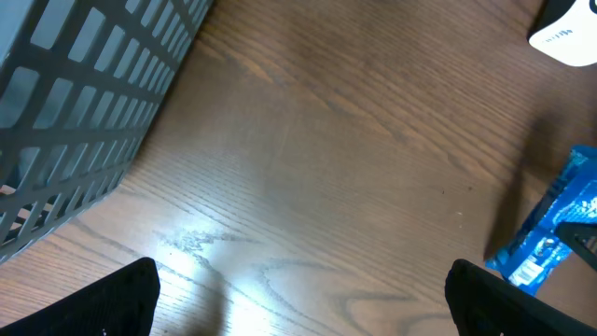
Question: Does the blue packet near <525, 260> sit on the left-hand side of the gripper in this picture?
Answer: No.

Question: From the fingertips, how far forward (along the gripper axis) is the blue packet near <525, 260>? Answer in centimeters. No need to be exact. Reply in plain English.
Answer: Depth-wise, along the approach, the blue packet near <525, 260> lies in front of the fingers by 19 centimeters.

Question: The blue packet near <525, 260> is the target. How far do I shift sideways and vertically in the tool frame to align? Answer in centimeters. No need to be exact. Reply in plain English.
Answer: To center the blue packet near <525, 260> on the tool axis, the gripper moves 26 centimeters to the right and 17 centimeters down.

